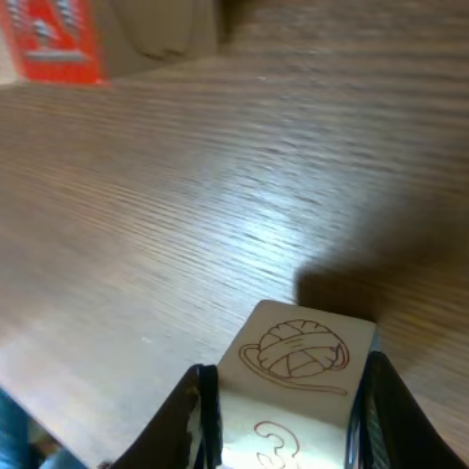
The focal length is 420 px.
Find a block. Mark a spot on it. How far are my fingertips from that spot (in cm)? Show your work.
Where the fingertips would meet: pixel (273, 384), depth: about 9.5 cm
Block: pixel (85, 41), depth: about 6.9 cm
Forward = object depth - fingertip depth = 6.9 - 9.5 = -2.6 cm
Right of the fingertips: about -3.1 cm
Down from the fingertips: about -6.6 cm
Straight-line distance = sqrt(forward^2 + right^2 + down^2) = sqrt((-2.6)^2 + (-3.1)^2 + (-6.6)^2) = 7.7 cm
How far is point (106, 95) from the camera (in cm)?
12.6
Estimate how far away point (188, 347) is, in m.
0.17
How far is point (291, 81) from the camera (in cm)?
8.6
